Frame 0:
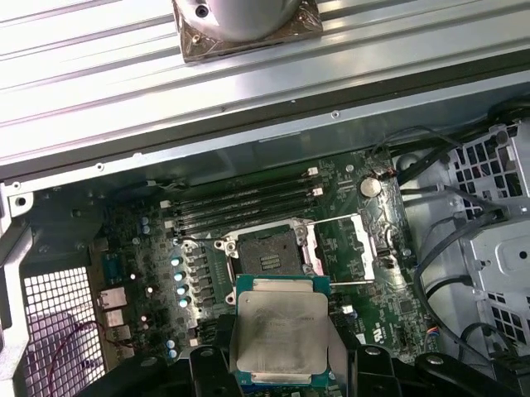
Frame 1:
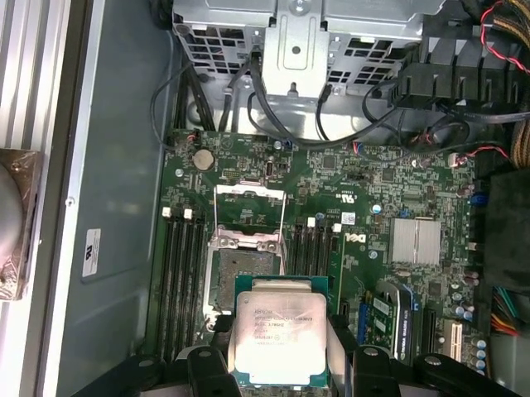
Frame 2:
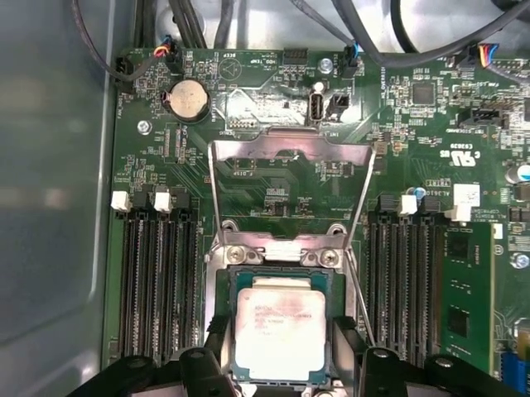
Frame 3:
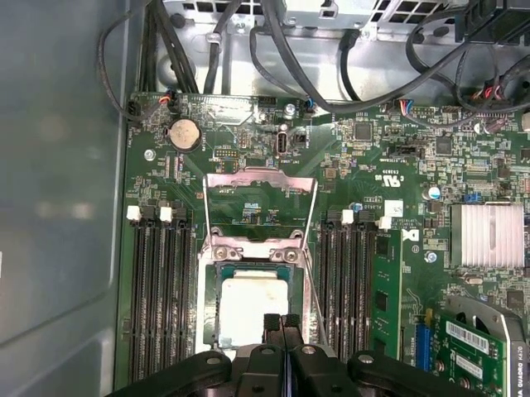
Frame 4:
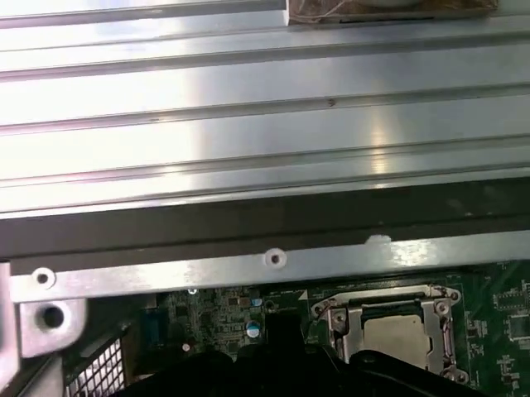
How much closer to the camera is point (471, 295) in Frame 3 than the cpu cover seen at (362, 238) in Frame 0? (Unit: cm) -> 9.3 centimetres
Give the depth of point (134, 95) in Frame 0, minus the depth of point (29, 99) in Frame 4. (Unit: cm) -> 12.1 centimetres
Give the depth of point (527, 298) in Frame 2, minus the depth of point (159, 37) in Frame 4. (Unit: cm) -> -8.0 centimetres
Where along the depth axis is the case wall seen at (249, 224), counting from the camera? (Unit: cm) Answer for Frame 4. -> 7.0 centimetres
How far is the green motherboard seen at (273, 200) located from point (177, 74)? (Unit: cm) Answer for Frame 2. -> 8.4 centimetres
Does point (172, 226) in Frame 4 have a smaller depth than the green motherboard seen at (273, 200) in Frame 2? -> Yes
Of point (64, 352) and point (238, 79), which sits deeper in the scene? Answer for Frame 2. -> Point (238, 79)
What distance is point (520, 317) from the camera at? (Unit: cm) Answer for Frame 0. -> 28.7 centimetres
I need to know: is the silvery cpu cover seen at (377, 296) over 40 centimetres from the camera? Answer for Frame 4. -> No
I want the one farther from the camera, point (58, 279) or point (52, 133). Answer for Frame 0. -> Point (52, 133)
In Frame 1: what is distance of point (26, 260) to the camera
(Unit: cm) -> 34.1 centimetres
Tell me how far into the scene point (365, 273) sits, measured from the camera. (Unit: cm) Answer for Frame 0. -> 32.3 centimetres
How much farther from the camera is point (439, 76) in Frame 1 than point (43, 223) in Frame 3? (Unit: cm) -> 10.8 centimetres
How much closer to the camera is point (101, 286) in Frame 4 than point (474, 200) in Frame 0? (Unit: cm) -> 23.6 centimetres
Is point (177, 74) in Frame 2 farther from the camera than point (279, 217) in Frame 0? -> No
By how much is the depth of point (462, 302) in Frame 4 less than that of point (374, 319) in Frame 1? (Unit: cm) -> 5.7 centimetres
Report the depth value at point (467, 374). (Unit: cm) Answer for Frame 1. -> 9.8 centimetres
